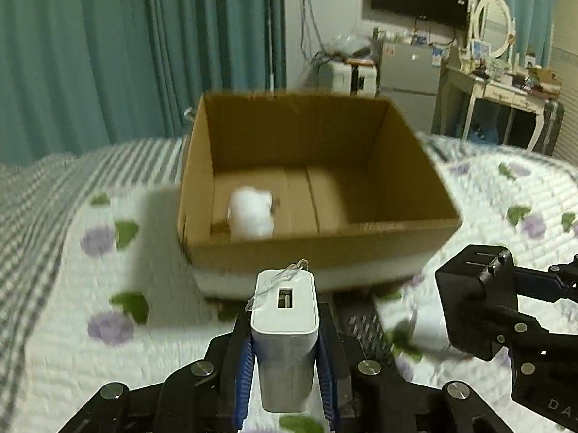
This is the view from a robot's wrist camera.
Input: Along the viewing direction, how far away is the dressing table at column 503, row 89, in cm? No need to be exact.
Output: Approx. 134cm
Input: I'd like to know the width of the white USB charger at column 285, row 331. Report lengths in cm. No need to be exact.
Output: Approx. 2cm
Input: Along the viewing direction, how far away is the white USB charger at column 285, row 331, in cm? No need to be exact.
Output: Approx. 9cm
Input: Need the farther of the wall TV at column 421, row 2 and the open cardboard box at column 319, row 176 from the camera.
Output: The wall TV
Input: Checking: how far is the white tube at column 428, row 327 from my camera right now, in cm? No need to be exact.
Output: Approx. 23cm
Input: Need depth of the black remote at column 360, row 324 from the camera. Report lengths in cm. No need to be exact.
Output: Approx. 25cm
